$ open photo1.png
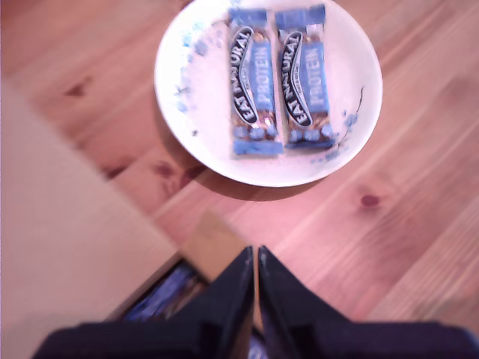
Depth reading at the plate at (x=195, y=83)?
Around 309 mm.
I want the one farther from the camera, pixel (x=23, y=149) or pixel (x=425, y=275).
I'd go with pixel (x=425, y=275).
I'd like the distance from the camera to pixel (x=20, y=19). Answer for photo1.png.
Estimated at 330 mm.
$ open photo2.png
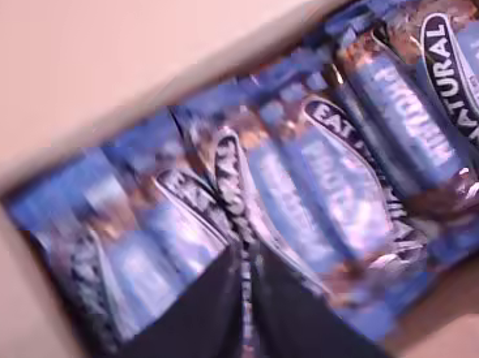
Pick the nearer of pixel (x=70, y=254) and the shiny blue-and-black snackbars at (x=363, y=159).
Pixel (x=70, y=254) is closest.
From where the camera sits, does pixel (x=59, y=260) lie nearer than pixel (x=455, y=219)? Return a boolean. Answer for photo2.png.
true
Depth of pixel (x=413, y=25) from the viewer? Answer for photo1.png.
It's 352 mm away.
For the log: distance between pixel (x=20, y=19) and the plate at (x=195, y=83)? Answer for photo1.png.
About 189 mm apart.
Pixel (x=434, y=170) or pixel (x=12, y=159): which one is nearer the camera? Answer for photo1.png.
Pixel (x=12, y=159).
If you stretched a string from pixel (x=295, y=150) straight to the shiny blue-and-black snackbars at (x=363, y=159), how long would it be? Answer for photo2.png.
About 34 mm apart.
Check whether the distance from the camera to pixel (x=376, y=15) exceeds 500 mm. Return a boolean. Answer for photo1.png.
false
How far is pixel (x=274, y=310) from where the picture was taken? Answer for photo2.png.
Looks like 100 mm.
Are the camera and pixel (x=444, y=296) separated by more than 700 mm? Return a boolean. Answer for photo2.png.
false
